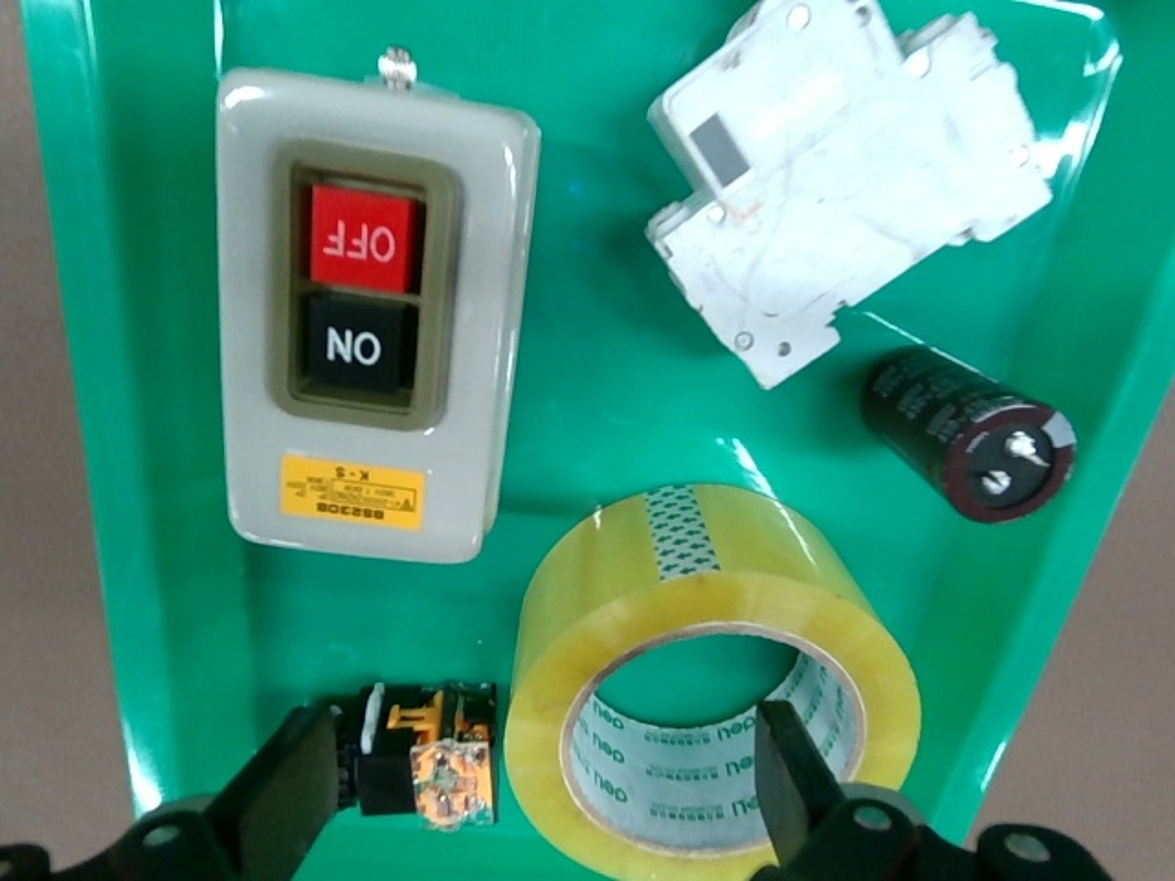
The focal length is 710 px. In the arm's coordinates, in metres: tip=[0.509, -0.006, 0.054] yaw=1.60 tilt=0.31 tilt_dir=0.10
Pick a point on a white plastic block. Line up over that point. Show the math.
White plastic block: at (847, 169)
Where the gripper would land: (550, 673)
Error right in the picture: about 0.066 m
Error up in the picture: about 0.116 m
Picture right, in the arm's axes = (cos(yaw), sin(yaw)) = (cos(1.60), sin(1.60)) = (-0.029, 1.000)
Picture up, in the arm's axes = (-sin(yaw), cos(yaw)) = (-1.000, -0.029)
Move = error right * picture right + error up * picture up = 0.066 * (-0.029, 1.000) + 0.116 * (-1.000, -0.029) = (-0.118, 0.063) m
Target = tip + move = (0.509, -0.006) + (-0.118, 0.063) = (0.391, 0.057) m
Distance to move = sqrt((-0.118)^2 + 0.063^2) = 0.134 m
Already lined up (within 0.02 m)? 0.134 >= 0.02, so no
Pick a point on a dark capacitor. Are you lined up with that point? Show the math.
Dark capacitor: at (970, 437)
Where the gripper would land: (550, 673)
Error right in the picture: about 0.095 m
Error up in the picture: about 0.060 m
Picture right, in the arm's axes = (cos(yaw), sin(yaw)) = (cos(1.60), sin(1.60)) = (-0.029, 1.000)
Picture up, in the arm's axes = (-sin(yaw), cos(yaw)) = (-1.000, -0.029)
Move = error right * picture right + error up * picture up = 0.095 * (-0.029, 1.000) + 0.060 * (-1.000, -0.029) = (-0.063, 0.093) m
Target = tip + move = (0.509, -0.006) + (-0.063, 0.093) = (0.446, 0.087) m
Distance to move = sqrt((-0.063)^2 + 0.093^2) = 0.112 m
Lined up (within 0.02 m)? 0.112 >= 0.02, so no
